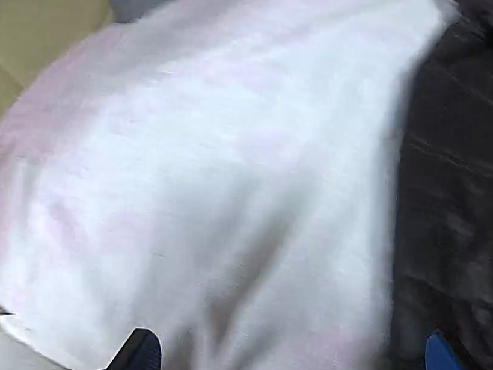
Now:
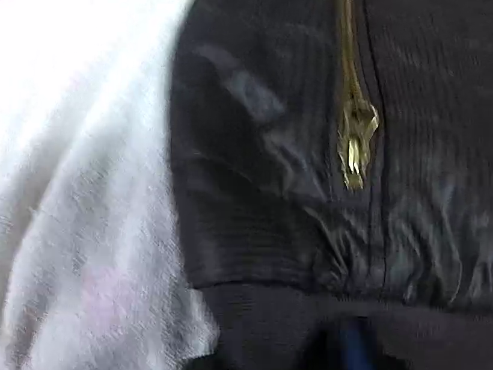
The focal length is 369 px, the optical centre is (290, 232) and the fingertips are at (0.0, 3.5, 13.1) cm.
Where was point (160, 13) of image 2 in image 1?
[365, 119]
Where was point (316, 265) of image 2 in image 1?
[475, 349]
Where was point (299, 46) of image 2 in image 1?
[483, 181]
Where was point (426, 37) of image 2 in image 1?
out of view
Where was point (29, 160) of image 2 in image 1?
[263, 231]
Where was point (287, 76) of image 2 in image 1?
[475, 208]
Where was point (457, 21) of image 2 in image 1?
out of view
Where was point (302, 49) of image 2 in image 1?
[485, 183]
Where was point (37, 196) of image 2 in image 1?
[263, 260]
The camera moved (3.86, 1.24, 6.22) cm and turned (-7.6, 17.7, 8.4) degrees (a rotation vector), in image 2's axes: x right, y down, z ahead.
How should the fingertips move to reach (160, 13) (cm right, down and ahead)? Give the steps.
Match in image 1: (365, 119)
Lens distortion: too large to triangulate
Depth ≈ 18.0 cm
Right of the camera ≈ -7.7 cm
Down from the camera ≈ -12.9 cm
From the fingertips = (right, down, depth) - fingertips = (-7.7, -12.9, 18.0) - (0.0, 3.5, 13.1) = (-7.7, -16.4, 4.9) cm
Would the fingertips close on that exact spot? no
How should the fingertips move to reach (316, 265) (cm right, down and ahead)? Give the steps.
Match in image 1: (475, 349)
Lens distortion: too large to triangulate
Depth ≈ 11.5 cm
Right of the camera = (x - centre x) × depth / focal length = (316 - 290) × 11.5 / 369 = 0.8 cm
Down from the camera = (y - centre y) × depth / focal length = (265 - 232) × 11.5 / 369 = 1.0 cm
From the fingertips = (right, down, depth) - fingertips = (0.8, 1.0, 11.5) - (0.0, 3.5, 13.1) = (0.8, -2.5, -1.6) cm
Would the fingertips close on that exact spot? no
